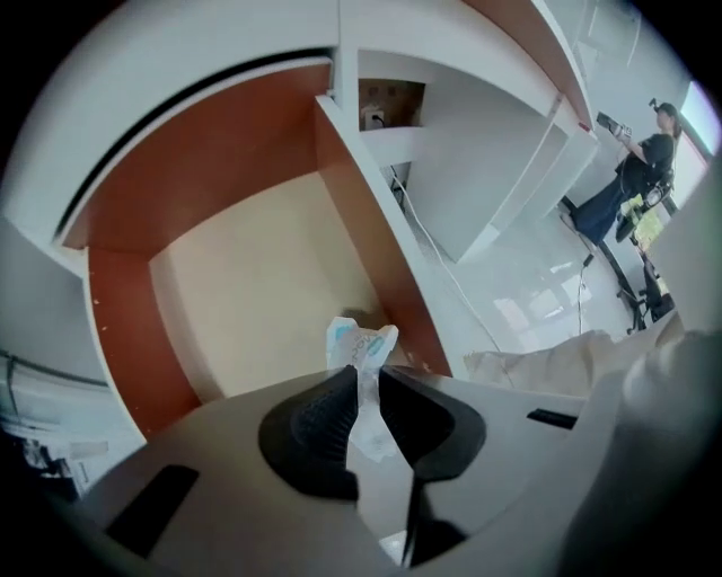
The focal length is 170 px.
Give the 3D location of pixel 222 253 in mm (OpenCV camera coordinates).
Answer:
(-159, -37, 159)

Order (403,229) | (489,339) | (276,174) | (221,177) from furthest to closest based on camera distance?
(489,339)
(276,174)
(221,177)
(403,229)

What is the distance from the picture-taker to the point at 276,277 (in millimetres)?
169

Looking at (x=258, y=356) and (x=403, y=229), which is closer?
(x=403, y=229)

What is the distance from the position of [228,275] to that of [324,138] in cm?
16.8

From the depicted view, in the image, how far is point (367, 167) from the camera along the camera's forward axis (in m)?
0.088

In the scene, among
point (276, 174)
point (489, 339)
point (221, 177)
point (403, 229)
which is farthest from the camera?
point (489, 339)

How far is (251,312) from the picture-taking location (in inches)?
6.47

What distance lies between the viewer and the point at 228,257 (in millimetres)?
161

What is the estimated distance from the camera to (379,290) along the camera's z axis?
0.165 metres

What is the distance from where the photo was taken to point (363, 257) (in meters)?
0.164

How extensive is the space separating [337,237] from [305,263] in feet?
0.147

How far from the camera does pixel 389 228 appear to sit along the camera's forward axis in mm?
91

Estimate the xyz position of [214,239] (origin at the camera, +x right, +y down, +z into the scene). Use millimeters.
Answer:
(-172, -53, 157)

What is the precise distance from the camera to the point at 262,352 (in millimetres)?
164

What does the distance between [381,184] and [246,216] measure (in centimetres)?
16.1

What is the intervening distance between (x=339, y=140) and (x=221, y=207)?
0.505 ft

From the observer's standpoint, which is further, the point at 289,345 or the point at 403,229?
the point at 289,345

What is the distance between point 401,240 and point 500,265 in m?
0.386

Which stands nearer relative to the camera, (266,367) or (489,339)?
(266,367)

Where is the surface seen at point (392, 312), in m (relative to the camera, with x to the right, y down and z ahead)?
(0.028, 0.027, 0.162)

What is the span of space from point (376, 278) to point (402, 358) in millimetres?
97

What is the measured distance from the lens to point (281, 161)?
139 millimetres
